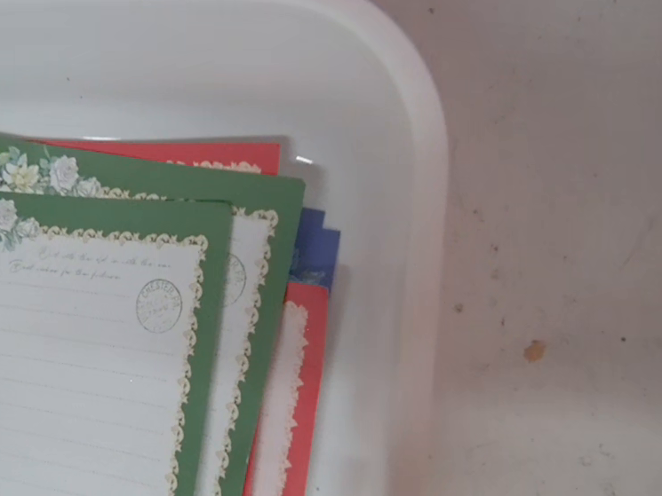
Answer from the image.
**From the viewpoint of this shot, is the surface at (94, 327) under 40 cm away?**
Yes.

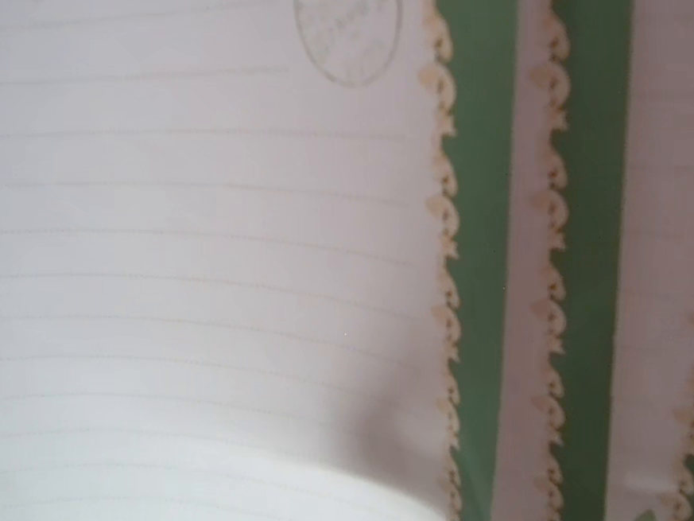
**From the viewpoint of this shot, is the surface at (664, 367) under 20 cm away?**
Yes.

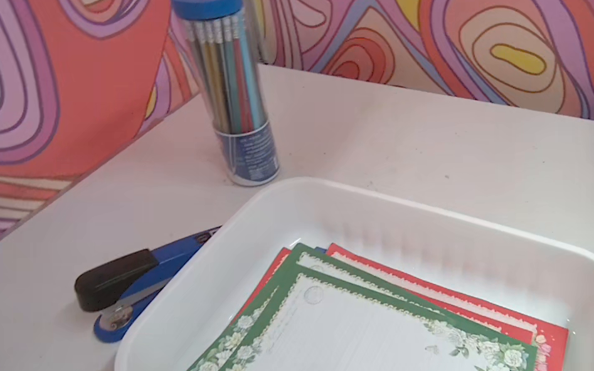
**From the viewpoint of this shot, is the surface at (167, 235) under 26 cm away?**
No.

